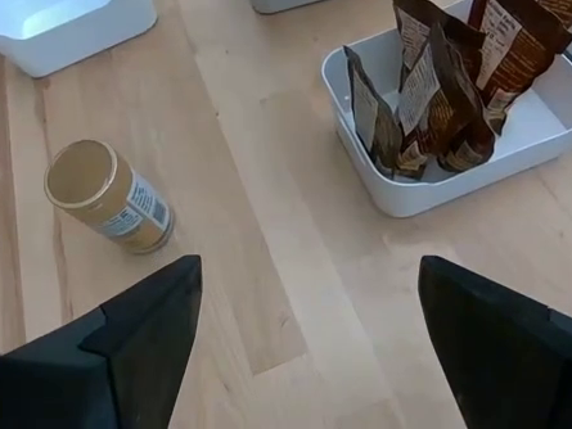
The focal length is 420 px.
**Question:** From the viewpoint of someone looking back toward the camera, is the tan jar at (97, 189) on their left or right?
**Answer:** right

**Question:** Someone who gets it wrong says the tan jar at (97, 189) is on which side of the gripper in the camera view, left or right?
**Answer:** right

